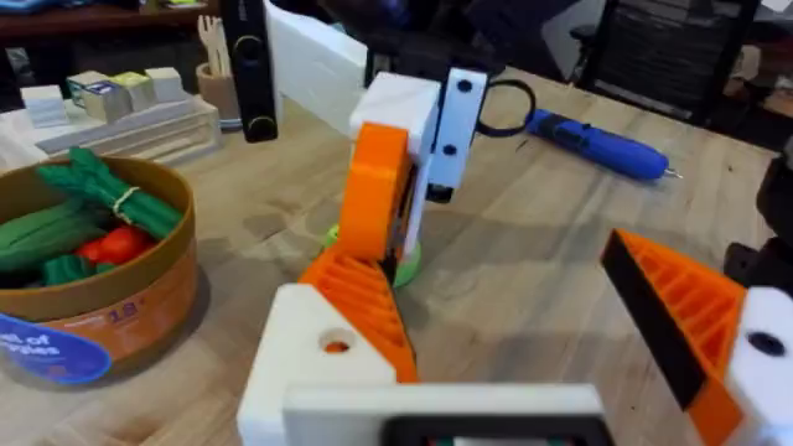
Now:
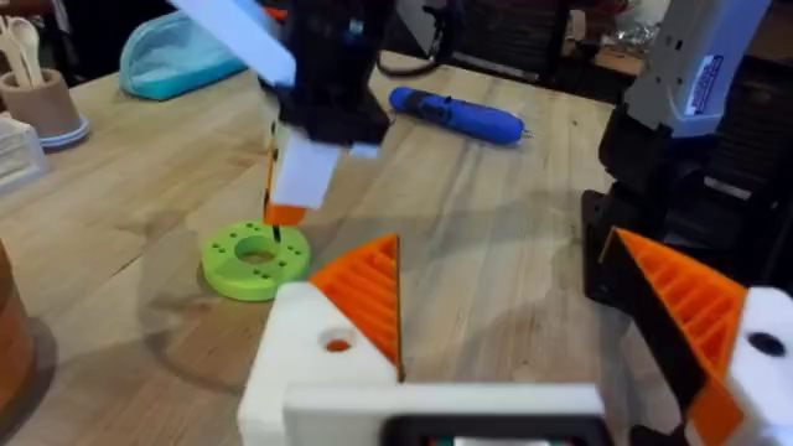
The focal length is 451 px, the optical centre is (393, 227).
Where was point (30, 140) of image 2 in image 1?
[213, 120]
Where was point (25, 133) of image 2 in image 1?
[211, 113]
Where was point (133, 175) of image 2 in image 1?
[285, 160]
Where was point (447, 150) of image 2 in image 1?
[578, 178]
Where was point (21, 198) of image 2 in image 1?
[199, 166]
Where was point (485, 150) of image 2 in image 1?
[619, 183]
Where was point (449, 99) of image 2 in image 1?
[587, 127]
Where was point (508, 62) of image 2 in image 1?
[658, 96]
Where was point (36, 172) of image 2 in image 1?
[212, 147]
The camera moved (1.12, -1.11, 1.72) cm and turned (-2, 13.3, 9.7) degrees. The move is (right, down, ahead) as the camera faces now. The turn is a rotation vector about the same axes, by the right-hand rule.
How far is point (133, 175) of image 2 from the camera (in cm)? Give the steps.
Match in image 1: (285, 160)
Lens distortion: small
Corrected for the turn = (285, 160) rotated by (2, -13.3, -9.7) degrees = (152, 167)
Parallax in x = 152 − 133 = 19 px
Pixels from centre = 152 − 393 = -241 px
Depth = (focal length × move right − pixels from centre × move ahead) / parallax = (451 × 1.12 − (-241) × 1.72) / 19 = (505.12 − (-414.52)) / 19 = 919.64 / 19 = 48.4 cm
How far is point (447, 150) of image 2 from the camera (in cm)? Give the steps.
Match in image 1: (578, 178)
Lens distortion: small
Corrected for the turn = (578, 178) rotated by (2, -13.3, -9.7) degrees = (454, 145)
Parallax in x = 454 − 447 = 7 px, too small to triangulate
Depth by eye ≈ 62.4 cm
